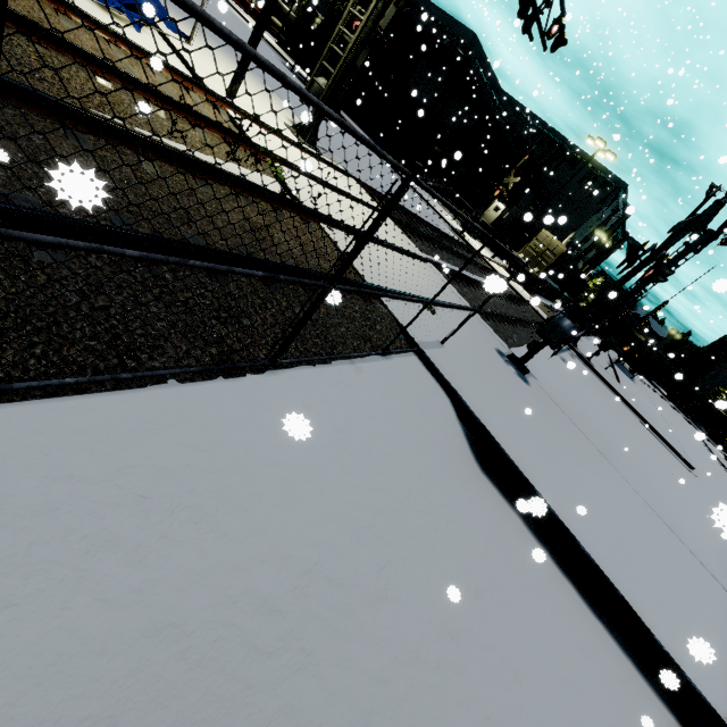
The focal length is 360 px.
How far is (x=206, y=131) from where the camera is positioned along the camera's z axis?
6816 millimetres

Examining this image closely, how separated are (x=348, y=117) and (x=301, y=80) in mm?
5016

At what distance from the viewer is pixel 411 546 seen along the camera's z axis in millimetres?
3328

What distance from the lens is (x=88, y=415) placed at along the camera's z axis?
7.18ft

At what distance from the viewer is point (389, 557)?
309 centimetres

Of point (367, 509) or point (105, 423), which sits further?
point (367, 509)

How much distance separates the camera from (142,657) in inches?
71.3

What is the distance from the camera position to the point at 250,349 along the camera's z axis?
3.48 metres

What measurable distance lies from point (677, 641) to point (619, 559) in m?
1.02

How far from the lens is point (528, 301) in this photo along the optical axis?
2403 cm

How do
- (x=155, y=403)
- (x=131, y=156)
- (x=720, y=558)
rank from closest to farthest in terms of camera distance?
(x=155, y=403) → (x=131, y=156) → (x=720, y=558)

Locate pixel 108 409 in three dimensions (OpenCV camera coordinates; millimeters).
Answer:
(-1610, 290, 2295)

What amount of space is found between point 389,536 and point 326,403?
1.37 meters

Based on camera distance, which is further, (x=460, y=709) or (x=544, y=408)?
(x=544, y=408)

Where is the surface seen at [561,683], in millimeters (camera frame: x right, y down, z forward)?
(1983, 3199, 3637)

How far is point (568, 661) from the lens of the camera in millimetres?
3912

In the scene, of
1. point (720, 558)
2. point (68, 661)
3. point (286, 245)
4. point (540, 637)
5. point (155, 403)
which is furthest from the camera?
point (720, 558)

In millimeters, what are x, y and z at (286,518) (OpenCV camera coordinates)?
(-555, 1123, 2633)

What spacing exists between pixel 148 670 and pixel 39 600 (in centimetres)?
64

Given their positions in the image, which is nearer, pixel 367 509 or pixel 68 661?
pixel 68 661

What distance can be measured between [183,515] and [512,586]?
381cm

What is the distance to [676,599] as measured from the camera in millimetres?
5758

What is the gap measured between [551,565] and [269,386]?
461 cm
